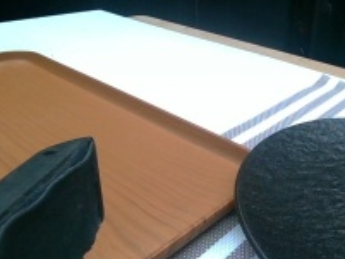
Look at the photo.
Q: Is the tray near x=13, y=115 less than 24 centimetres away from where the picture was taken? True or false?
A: false
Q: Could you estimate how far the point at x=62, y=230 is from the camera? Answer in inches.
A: 3.0 inches
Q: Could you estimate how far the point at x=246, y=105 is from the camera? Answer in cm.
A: 37.0 centimetres
